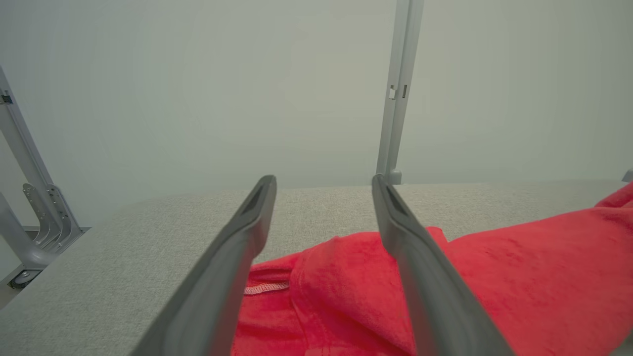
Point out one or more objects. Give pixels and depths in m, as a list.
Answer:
- garment (494, 276): 0.187 m

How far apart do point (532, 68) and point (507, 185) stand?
1.446 ft

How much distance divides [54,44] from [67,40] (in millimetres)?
36

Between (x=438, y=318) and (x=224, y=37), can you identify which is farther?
(x=224, y=37)

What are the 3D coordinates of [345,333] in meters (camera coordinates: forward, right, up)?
(0.175, 0.020, -0.121)

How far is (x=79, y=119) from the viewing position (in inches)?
23.60

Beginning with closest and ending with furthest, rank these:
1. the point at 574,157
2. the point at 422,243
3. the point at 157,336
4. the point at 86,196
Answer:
the point at 157,336 < the point at 422,243 < the point at 86,196 < the point at 574,157

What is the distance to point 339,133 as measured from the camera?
2.236ft

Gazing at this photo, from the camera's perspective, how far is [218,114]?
63.0 cm

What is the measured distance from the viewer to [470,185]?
44.1 cm

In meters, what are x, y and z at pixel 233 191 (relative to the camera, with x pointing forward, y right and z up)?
(0.422, -0.148, -0.038)

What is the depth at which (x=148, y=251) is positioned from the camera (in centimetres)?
28.4

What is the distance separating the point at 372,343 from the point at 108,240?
1.155ft

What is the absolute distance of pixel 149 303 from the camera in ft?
0.728

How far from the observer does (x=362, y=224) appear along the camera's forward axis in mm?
321

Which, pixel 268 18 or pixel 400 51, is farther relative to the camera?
pixel 400 51

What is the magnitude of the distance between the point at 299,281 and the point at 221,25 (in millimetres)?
582

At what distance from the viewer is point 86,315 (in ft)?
0.694
